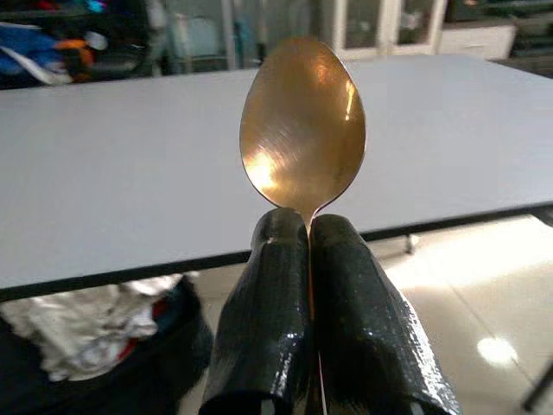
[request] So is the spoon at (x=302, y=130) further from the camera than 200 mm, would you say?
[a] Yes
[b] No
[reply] b
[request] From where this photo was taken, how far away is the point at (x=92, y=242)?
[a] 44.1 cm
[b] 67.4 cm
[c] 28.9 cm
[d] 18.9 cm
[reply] c
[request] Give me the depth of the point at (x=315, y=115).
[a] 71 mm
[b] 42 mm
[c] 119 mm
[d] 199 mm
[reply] c
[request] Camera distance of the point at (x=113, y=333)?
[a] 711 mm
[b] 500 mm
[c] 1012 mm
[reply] a
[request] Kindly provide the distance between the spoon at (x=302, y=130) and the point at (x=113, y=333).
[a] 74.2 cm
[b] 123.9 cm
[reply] a
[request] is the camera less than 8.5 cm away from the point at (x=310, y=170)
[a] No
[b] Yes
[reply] a
